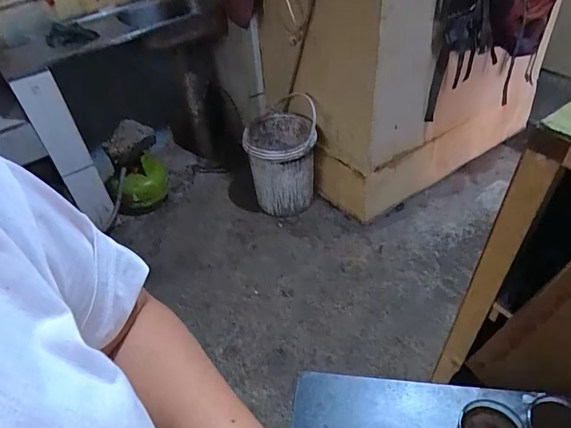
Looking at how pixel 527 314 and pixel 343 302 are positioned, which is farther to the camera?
pixel 343 302

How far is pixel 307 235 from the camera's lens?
1.808m

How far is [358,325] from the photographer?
146.1cm

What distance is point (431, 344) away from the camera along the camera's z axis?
53.46 inches

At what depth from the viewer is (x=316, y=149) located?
1710mm

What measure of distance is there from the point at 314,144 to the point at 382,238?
473mm

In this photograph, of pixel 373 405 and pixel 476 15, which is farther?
pixel 476 15

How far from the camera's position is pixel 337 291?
157.2cm

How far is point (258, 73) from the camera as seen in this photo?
1.733 m

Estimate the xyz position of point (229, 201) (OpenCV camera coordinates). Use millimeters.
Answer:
(-247, -54, 1876)

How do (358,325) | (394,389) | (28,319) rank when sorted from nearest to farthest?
(28,319), (394,389), (358,325)

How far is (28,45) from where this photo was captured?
1.474 meters

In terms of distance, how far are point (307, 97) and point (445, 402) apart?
1.230 meters

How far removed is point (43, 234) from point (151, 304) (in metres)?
0.155

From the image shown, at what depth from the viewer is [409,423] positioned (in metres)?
0.565

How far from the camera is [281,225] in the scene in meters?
1.807

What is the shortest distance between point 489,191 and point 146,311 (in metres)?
1.877

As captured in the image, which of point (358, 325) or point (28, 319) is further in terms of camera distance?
point (358, 325)

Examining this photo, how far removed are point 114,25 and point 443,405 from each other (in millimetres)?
1530

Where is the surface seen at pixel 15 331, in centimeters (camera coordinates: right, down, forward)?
(-12.8, 5.6, 20.2)

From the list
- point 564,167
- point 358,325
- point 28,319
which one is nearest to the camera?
point 28,319

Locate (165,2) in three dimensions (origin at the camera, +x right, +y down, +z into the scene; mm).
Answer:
(-452, -798, 1613)

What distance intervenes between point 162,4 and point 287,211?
936 mm
